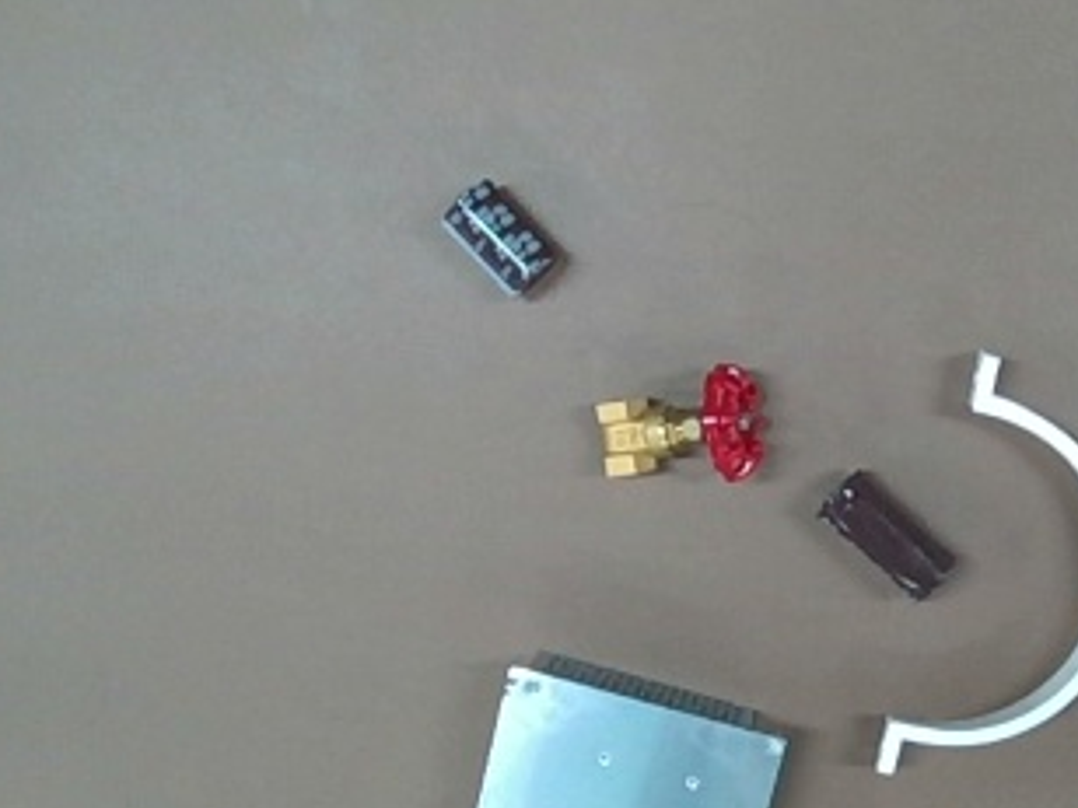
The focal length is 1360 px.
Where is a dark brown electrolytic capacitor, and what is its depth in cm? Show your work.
Location: (862, 512)
Edges: (838, 487), (937, 586)
Span in the image = sqrt((937 - 838)**2 + (586 - 487)**2) = 140 px
Actual span ~ 6.4 cm
Distance = focal length * actual span / span in the image = 1360 * 6.4 / 140 = 62.2 cm
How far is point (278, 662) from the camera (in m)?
0.659
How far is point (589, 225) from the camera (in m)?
0.620
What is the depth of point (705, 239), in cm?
61.8
